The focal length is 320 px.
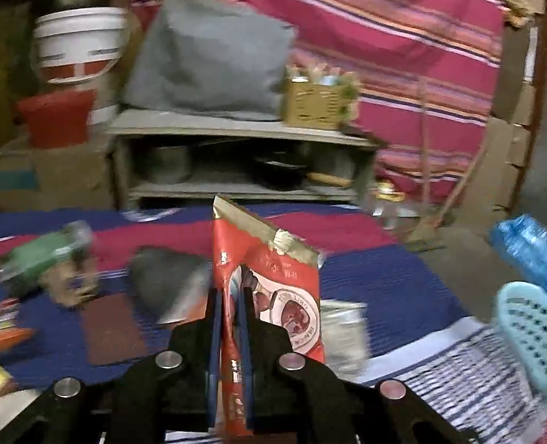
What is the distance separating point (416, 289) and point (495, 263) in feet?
4.910

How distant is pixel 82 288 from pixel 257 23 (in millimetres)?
791

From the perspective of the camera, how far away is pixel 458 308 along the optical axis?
1.247 ft

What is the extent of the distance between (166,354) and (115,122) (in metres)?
0.854

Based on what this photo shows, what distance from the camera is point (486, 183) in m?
1.600

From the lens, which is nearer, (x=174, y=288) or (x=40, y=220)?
(x=174, y=288)

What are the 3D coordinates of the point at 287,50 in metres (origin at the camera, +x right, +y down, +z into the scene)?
(0.051, -0.470, 0.808)

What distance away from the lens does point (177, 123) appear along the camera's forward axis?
0.799 m

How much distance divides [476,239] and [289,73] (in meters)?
1.517

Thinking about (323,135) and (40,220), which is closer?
(40,220)

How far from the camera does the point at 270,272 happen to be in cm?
14.8

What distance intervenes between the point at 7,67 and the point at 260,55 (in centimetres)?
75.5

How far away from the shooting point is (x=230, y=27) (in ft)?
2.496

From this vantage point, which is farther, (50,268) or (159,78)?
(159,78)

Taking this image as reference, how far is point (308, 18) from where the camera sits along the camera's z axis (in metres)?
1.032

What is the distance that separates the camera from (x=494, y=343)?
317 mm

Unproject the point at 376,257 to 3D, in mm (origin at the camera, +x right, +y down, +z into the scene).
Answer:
(153, 52, 462)

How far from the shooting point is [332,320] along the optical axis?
0.330 meters

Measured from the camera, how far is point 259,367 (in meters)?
0.080

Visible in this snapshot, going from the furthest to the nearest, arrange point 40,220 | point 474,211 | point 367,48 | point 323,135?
point 474,211 → point 367,48 → point 323,135 → point 40,220

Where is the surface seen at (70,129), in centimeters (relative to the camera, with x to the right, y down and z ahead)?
(-49.5, -23.1, 66.5)

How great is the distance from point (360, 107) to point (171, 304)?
4.074 ft

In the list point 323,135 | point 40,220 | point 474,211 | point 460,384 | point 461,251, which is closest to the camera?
point 460,384
